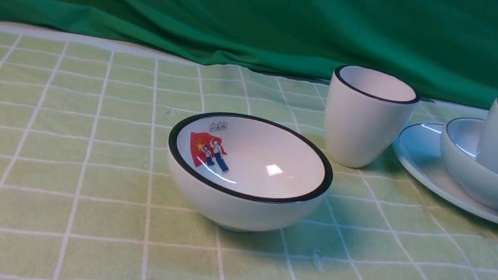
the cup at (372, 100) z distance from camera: 16.1 inches
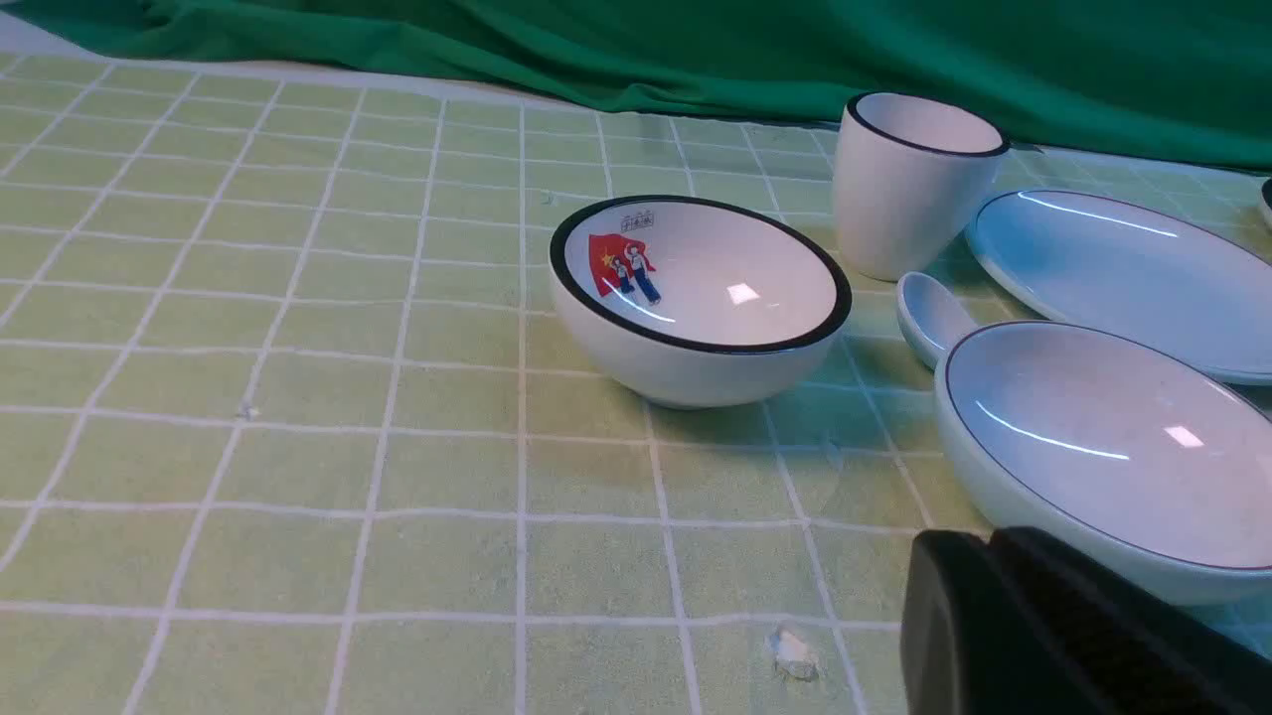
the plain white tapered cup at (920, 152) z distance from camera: 15.8 inches
